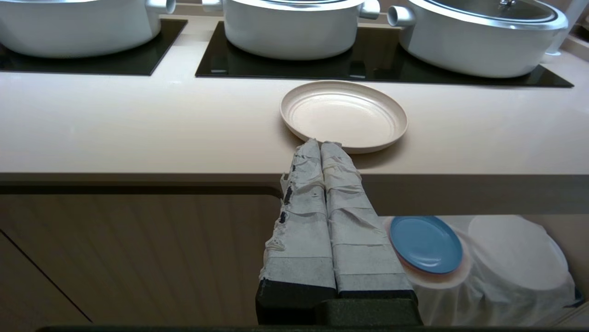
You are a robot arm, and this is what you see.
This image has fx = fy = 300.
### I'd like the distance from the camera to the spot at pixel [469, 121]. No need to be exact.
52 centimeters

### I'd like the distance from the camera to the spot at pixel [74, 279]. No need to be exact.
53 centimeters

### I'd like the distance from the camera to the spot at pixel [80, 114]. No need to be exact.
47 centimeters

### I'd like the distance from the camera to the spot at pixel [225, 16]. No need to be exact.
66 centimeters

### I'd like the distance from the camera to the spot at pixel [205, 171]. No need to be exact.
39 centimeters

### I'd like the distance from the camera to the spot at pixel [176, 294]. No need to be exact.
59 centimeters

